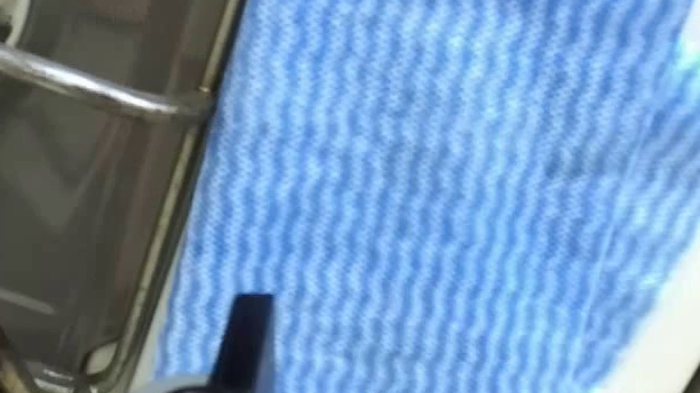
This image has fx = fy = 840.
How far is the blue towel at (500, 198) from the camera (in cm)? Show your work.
Real size ≈ 14.2 cm
Edges: (213, 121), (683, 248)
Size in the image = √((683 − 213)² + (248 − 121)²) = 487 px
Distance from the camera = focal length × real size ÷ size in the image = 840 × 14.2 ÷ 487 = 24.5 cm
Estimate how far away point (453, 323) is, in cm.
24.6
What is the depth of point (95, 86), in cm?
20.1
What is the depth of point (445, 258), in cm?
24.0
